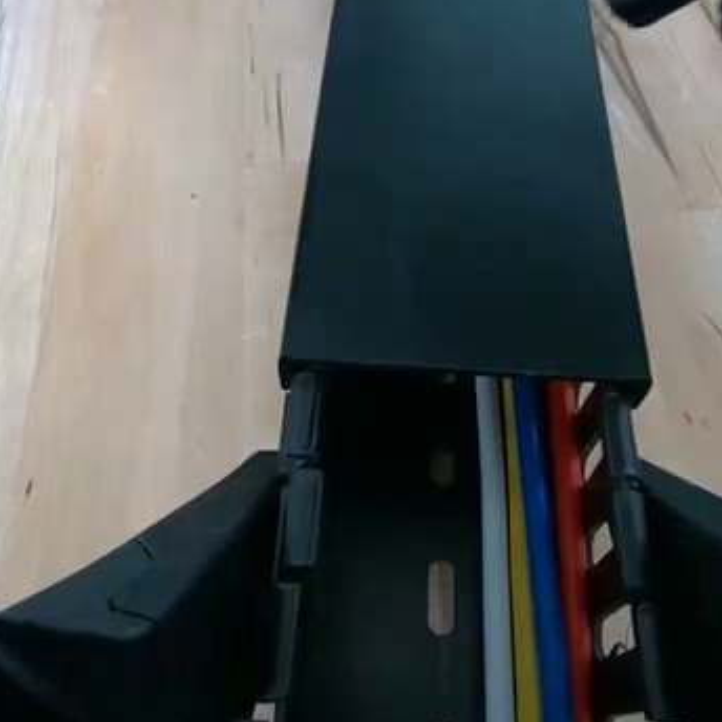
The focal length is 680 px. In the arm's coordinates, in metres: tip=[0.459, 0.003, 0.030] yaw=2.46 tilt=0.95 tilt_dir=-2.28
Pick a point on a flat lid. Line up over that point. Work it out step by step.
Flat lid: at (454, 200)
Spot straight below the gripper: (460, 493)
Gap right in the picture ≈ -0.003 m
Gap up in the picture ≈ 0.034 m
Picture right, in the arm's axes = (cos(yaw), sin(yaw)) = (cos(2.46), sin(2.46)) = (-0.777, 0.630)
Picture up, in the arm's axes = (-sin(yaw), cos(yaw)) = (-0.630, -0.777)
Move = gap right * picture right + gap up * picture up = -0.003 * (-0.777, 0.630) + 0.034 * (-0.630, -0.777) = (-0.019, -0.028) m
Goal = tip + move = (0.459, 0.003) + (-0.019, -0.028) = (0.440, -0.025) m
Distance to move = sqrt((-0.019)^2 + (-0.028)^2) = 0.034 m
Lined up before the move (within 0.02 m)? 0.034 >= 0.02, so no
